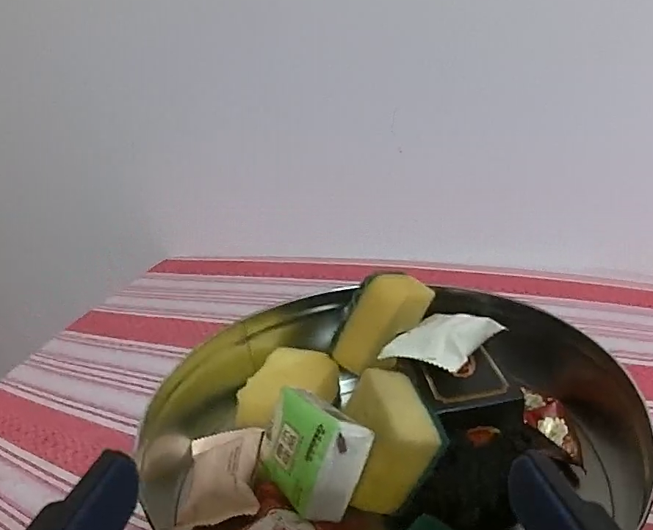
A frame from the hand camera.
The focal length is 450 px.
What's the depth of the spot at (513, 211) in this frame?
Roughly 539 mm.

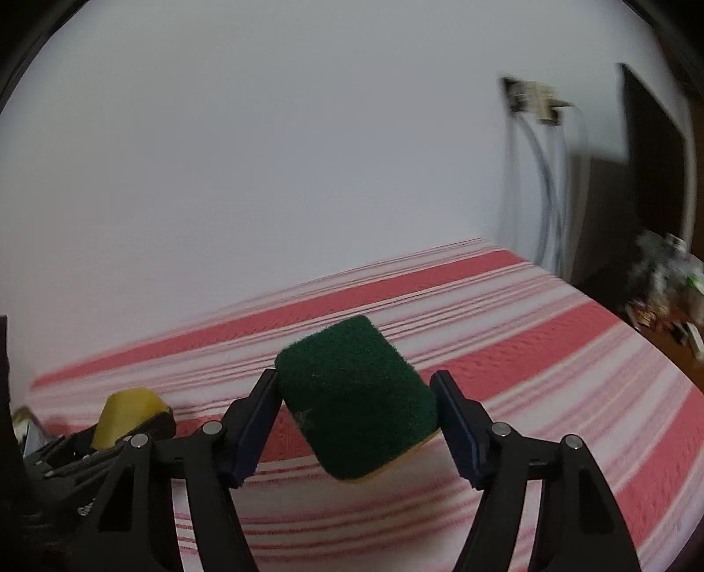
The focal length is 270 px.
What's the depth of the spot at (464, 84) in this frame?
Roughly 326 mm.

